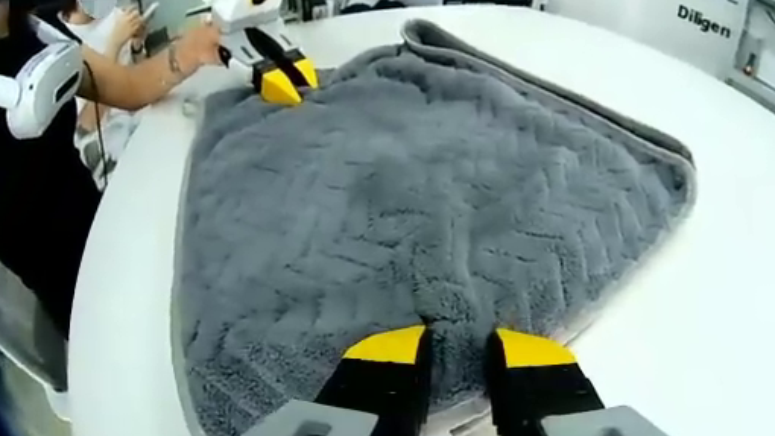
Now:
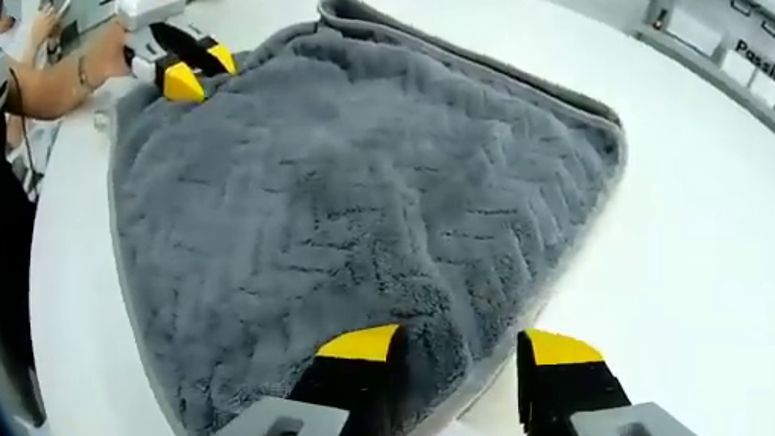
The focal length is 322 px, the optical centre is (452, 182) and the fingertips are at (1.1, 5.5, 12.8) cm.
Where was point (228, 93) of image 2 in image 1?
[311, 102]
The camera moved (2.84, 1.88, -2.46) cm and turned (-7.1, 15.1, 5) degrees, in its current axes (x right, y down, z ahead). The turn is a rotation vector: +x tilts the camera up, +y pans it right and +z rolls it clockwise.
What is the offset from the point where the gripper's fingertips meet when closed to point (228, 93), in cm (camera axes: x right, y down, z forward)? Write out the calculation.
In image 1: (311, 102)
Lens distortion: too large to triangulate
Estimated depth ≈ 21.3 cm
Right of the camera ≈ -18.6 cm
Down from the camera ≈ -7.5 cm
Offset = (right, down, depth) − fingertips = (-18.6, -7.5, 21.3) − (1.1, 5.5, 12.8) = (-19.7, -13.0, 8.5) cm
If I closed now, would that point be between the fingertips? no
